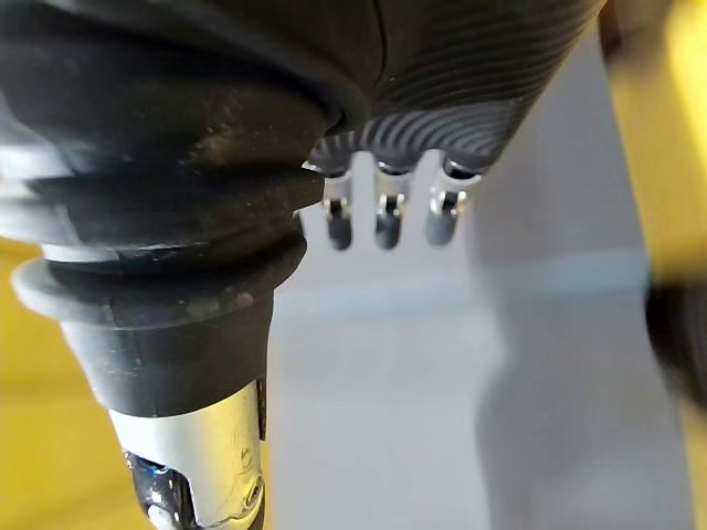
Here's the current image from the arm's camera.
Q: Tell me how far into the scene the spot at (568, 32) sits, measured from the camera. Answer in cm.
A: 6.8 cm
Q: Report the depth value at the spot at (211, 303). Answer in cm.
A: 5.8 cm
Q: Let me know the depth of the spot at (218, 421). Answer in cm.
A: 7.6 cm
